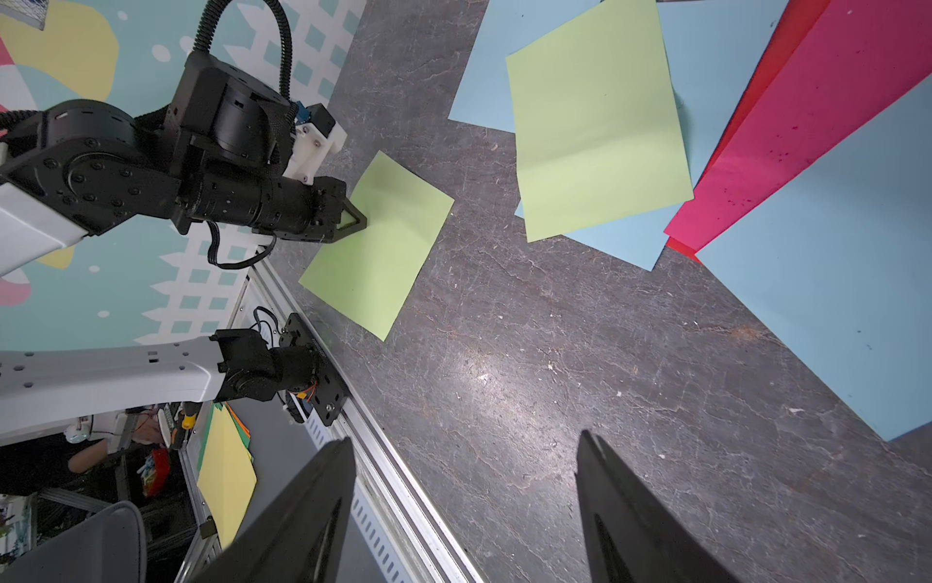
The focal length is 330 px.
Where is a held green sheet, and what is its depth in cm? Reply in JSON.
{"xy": [377, 247], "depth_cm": 48.9}
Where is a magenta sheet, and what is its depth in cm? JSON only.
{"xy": [807, 127], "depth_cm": 23.8}
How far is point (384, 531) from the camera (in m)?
0.431
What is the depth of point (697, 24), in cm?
28.4
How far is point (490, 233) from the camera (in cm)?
38.3
